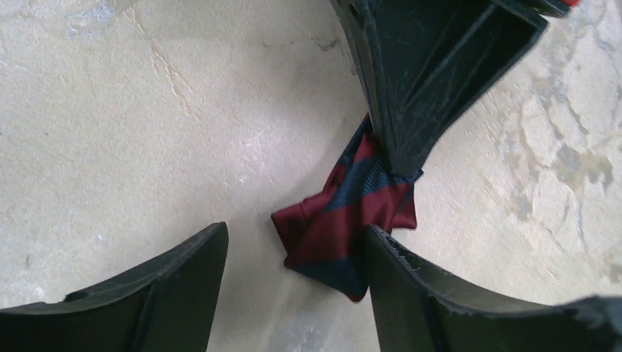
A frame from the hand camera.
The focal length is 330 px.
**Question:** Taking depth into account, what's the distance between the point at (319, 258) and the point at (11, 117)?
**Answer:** 0.151 meters

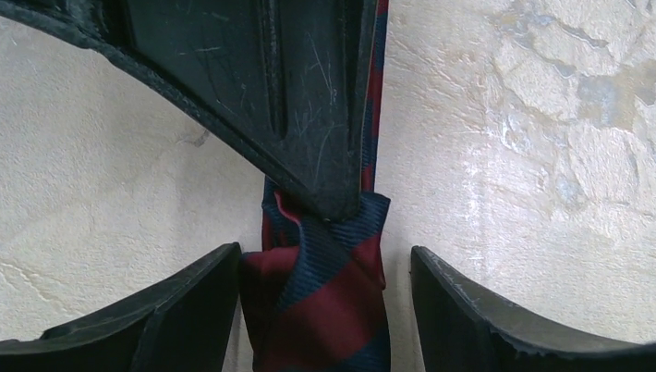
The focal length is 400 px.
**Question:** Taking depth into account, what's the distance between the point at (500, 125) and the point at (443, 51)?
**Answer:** 0.041 meters

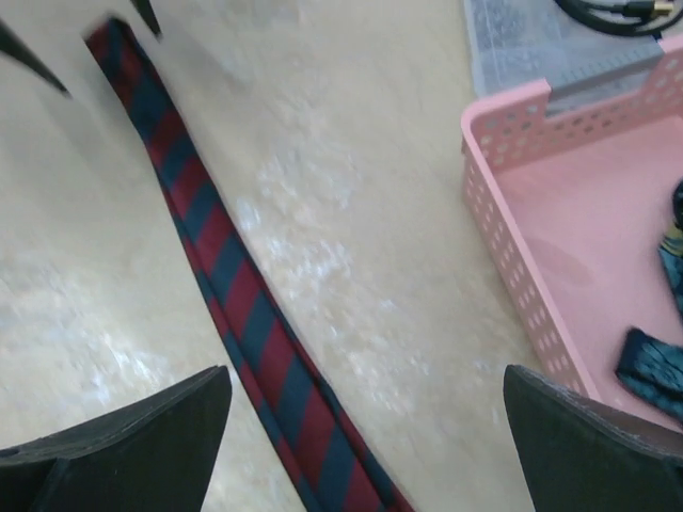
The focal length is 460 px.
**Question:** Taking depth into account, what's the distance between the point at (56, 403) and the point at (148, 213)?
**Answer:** 0.155 meters

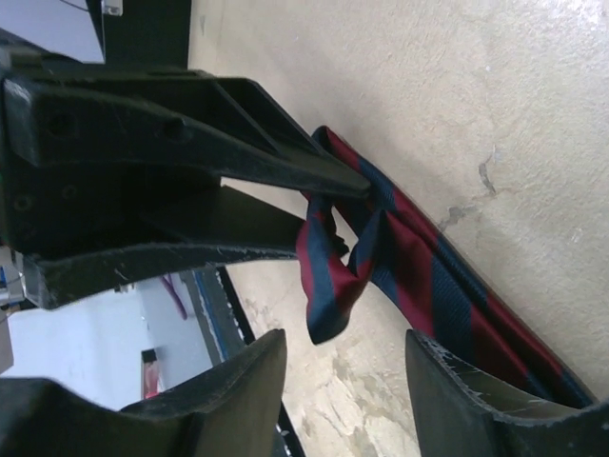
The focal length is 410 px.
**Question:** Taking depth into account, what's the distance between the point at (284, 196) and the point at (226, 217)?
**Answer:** 0.096 meters

